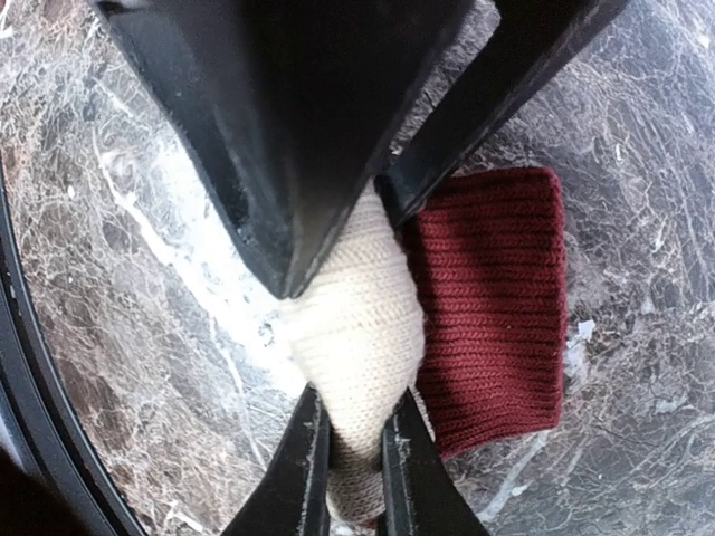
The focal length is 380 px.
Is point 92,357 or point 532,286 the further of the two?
point 92,357

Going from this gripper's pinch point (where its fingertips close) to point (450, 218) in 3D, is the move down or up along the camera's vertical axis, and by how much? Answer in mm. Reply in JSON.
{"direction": "up", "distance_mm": 41}

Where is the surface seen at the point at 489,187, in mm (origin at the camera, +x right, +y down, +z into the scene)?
(32, -18, 80)

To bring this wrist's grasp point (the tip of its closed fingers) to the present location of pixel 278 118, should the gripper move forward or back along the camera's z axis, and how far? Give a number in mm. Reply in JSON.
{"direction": "back", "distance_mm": 50}

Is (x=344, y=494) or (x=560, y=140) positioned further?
(x=560, y=140)

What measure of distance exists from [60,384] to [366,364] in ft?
0.432

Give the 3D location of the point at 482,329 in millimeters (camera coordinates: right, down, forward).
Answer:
(32, 14, 85)

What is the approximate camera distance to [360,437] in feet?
0.215

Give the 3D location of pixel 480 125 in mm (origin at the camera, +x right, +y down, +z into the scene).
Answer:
(24, -25, 62)

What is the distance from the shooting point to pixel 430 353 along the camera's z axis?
0.291ft

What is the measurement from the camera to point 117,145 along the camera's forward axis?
11.8 centimetres

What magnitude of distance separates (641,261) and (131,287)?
0.167m

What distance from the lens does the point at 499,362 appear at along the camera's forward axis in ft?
0.277

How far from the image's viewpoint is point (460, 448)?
92 millimetres

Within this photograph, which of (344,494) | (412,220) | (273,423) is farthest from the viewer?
(273,423)

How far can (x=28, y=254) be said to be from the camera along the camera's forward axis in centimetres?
12.2

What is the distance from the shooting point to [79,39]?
0.123 meters

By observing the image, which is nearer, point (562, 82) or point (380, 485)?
point (380, 485)

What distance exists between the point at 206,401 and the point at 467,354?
80 mm

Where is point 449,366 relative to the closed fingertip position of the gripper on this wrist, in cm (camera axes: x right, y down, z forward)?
(2.4, -0.6, 0.7)

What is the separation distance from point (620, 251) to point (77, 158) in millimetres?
195

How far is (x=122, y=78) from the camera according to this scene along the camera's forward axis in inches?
4.67

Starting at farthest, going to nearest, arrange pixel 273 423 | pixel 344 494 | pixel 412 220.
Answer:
pixel 273 423
pixel 412 220
pixel 344 494

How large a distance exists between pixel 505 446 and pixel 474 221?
6.9 cm

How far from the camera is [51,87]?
4.89 inches

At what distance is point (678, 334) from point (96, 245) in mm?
205

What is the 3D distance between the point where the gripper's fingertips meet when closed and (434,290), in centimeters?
3.2
